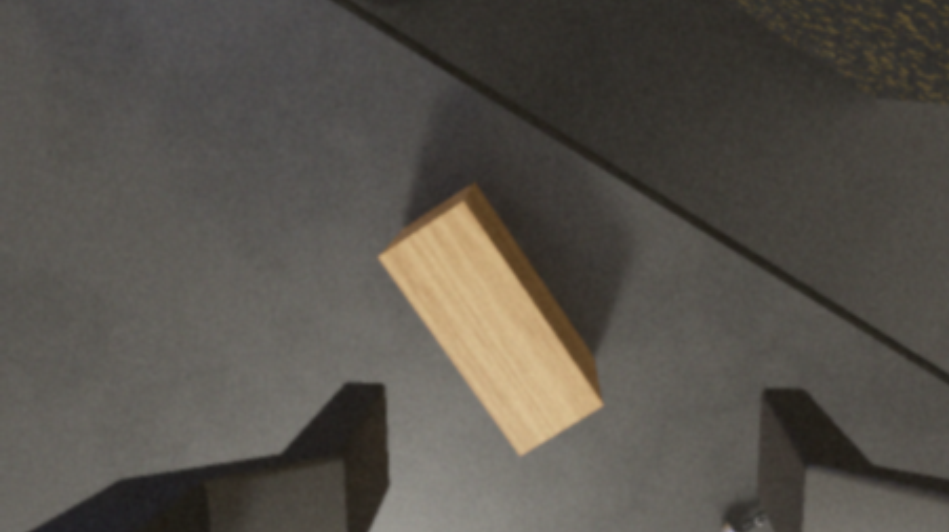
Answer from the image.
Side offset from my fingertips to the bolt in millimeters? Roughly is fine. Use a full sentence.

The left/right gap between the gripper fingers and the bolt measures 64 millimeters right.

Right or left: which way to slide the gripper toward the block? Use a full sentence.

Relative to my fingers, the block is on my left.

Relative to the gripper, how far over to the left or right is the point at (375, 266) in millimeters? Roughly is fine. Use a full sentence.

For the fingers to line up with the point at (375, 266), the hand should shift 71 millimeters left.

fingertips to the point at (411, 125), full move in tool frame pls
Give it in millimeters. Roughly is fine. Use a full sentence.

Relative to the jaws and in their own frame, the point at (411, 125) is 56 millimeters left, 50 millimeters up and 126 millimeters forward.

How far ahead along the tool axis is the block from the TCP in millimeters? Roughly is fine. Use a full sentence.

The remaining forward travel before the fingers are even with the block is 91 millimeters.

How far forward along the approach axis does the bolt sit relative to the gripper's fingertips in millimeters? Roughly is fine. Use a full sentence.

In the gripper's forward direction, the gap from the tips to the bolt measures 126 millimeters.

by how far is the bolt above or below the gripper axis in the wrist cam image
Give it in millimeters. Roughly is fine. Use a full sentence.

In the gripper frame, the bolt's up/down displacement from the approach line is 101 millimeters down.

